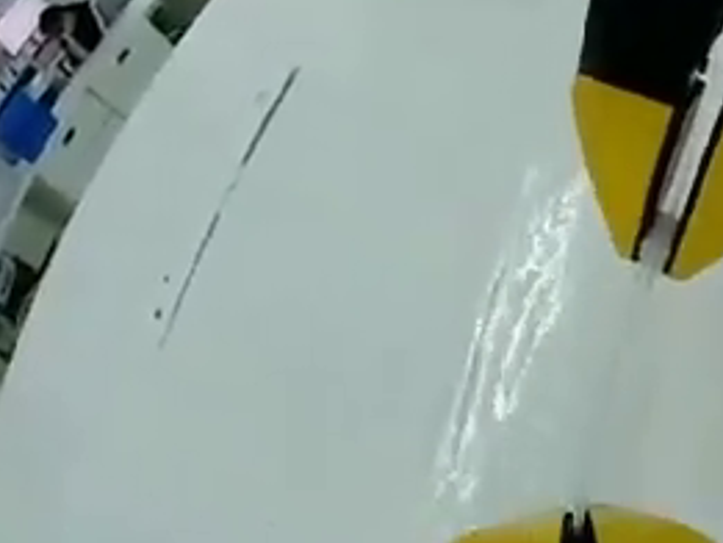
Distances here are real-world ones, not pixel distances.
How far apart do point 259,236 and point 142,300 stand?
18.2 centimetres

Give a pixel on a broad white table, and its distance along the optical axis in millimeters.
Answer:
[303,403], 329 millimeters

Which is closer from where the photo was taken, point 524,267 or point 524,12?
point 524,267

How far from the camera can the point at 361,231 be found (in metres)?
0.367

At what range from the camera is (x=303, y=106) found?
0.519 m

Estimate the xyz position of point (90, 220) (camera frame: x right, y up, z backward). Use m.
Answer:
(-0.440, 0.071, -0.859)

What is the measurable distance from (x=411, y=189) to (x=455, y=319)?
0.103 metres

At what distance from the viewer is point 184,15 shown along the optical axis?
3287 mm

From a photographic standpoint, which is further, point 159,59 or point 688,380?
point 159,59

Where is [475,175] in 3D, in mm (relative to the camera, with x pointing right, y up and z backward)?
(63, 54, -324)

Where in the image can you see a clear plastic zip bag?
[549,322]

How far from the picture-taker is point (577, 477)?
203 millimetres

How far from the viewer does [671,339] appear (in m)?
0.202

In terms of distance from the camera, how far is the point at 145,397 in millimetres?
467

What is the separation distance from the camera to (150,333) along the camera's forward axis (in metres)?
0.508

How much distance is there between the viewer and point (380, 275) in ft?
1.099

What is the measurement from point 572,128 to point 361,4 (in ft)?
1.187

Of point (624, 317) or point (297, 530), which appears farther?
point (297, 530)

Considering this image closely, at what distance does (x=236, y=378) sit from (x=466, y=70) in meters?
0.258
